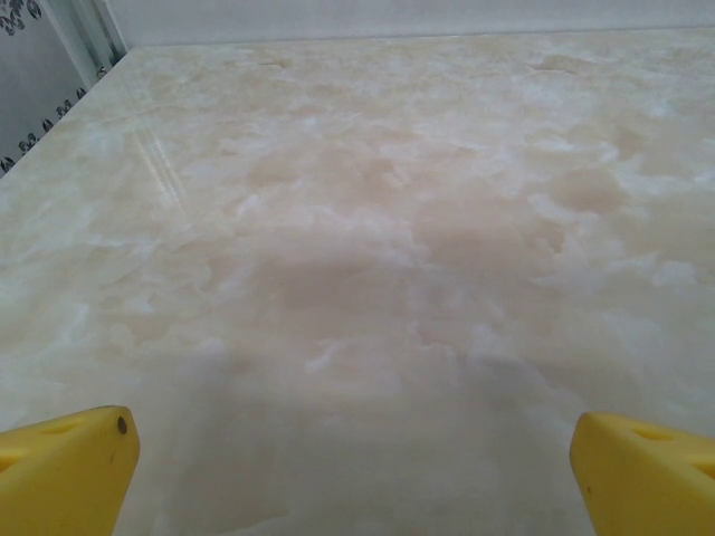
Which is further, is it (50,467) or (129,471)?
(129,471)

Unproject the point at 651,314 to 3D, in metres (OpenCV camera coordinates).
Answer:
(0.121, 0.017, 0.175)

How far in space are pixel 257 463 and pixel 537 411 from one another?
99 millimetres

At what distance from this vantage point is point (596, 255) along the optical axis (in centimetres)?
19.7

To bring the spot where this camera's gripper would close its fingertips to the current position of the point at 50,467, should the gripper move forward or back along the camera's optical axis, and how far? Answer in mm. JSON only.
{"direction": "back", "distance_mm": 24}

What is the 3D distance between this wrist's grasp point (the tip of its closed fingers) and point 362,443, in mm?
62

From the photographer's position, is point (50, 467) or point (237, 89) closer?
point (50, 467)

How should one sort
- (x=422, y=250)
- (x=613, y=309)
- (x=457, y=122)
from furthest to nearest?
(x=457, y=122) → (x=422, y=250) → (x=613, y=309)

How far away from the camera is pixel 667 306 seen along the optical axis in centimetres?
17.6

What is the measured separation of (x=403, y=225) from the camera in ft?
0.721

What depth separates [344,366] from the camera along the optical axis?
171 millimetres

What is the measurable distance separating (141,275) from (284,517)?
0.437 feet

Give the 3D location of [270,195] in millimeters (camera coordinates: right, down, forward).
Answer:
(-44, -42, 243)

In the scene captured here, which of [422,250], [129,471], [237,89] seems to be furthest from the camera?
[237,89]

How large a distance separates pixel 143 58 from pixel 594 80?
0.366 metres

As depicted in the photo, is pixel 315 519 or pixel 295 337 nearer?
pixel 315 519

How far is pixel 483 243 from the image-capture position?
207mm

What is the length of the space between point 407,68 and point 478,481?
0.959 feet

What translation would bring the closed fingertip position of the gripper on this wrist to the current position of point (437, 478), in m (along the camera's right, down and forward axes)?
(0.027, 0.033, 0.048)

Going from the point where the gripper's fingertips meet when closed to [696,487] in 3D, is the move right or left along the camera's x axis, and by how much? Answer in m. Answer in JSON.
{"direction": "right", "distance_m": 0.049}

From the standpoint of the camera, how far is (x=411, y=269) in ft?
0.657

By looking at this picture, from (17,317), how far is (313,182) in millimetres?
158

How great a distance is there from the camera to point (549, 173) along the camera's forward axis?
0.236 meters

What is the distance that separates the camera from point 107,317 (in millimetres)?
196

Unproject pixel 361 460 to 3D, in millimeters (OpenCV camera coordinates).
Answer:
(4, 63, 147)

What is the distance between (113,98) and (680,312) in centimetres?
38.7

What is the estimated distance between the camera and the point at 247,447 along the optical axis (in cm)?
15.3
